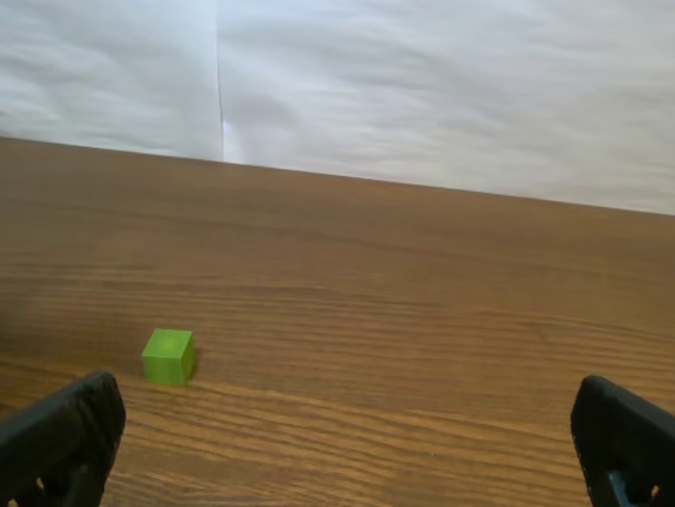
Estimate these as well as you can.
> What is the distance between the green cube at pixel <169, 357> and pixel <436, 26>, measured point to point? (in m) A rough figure will do.
Roughly 0.45 m.
> Where along the depth axis is the green cube at pixel <169, 357>, counting from the camera? (in m) A rough figure will do.
Roughly 0.31 m.
> i need the depth for pixel <197, 104>
(in m) A rough figure will do.
Roughly 0.61 m.
> How far is pixel <272, 424> from where the picture was taken? (in m) A rough figure will do.
Roughly 0.29 m.
> Which object has the greater depth, pixel <640, 309> or pixel <63, 169>?
Pixel <63, 169>.
> camera to pixel <319, 130> distance pls
(in m) A rough figure will do.
Roughly 0.61 m.
